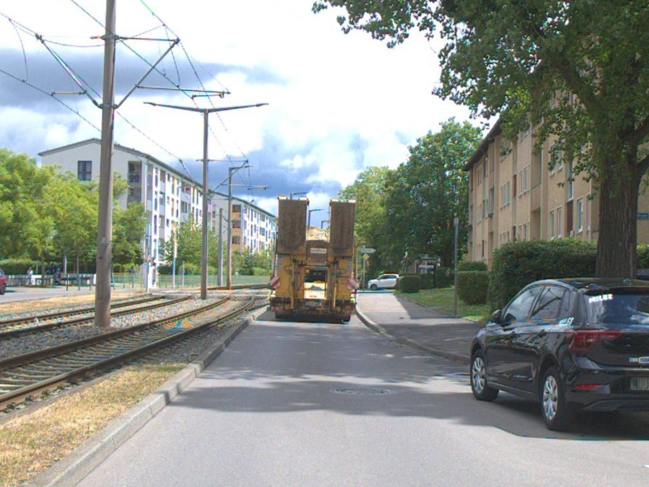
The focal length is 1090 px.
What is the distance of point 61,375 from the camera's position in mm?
16836

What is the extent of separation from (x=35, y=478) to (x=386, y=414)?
4.97m

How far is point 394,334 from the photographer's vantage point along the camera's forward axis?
26.5 metres

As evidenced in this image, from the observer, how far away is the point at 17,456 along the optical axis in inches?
321

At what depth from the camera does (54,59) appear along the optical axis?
28.4 m

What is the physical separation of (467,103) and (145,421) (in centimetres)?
1699

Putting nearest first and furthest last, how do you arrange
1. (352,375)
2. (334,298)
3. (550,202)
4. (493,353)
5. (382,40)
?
1. (493,353)
2. (352,375)
3. (382,40)
4. (334,298)
5. (550,202)

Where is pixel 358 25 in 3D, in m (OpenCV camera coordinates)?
(0.68, -4.10, 21.59)

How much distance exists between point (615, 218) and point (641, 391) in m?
14.7

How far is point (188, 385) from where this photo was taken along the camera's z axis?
13674 mm

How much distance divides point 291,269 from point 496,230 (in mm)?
38954

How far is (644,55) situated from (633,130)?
14.7 ft

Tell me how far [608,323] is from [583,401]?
2.47ft

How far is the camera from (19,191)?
2454 inches

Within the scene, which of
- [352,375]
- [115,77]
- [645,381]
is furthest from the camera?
[115,77]

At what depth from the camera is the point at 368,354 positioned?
68.1 feet

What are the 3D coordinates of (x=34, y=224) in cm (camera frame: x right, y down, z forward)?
(-1656, -101, 6242)

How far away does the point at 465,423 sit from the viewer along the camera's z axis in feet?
36.1

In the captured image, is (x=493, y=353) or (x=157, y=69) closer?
(x=493, y=353)

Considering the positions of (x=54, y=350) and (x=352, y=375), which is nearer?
(x=352, y=375)

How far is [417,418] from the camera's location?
11.3 metres

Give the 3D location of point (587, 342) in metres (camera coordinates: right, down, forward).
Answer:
(2.50, 0.90, 10.38)

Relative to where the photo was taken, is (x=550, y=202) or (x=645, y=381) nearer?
(x=645, y=381)
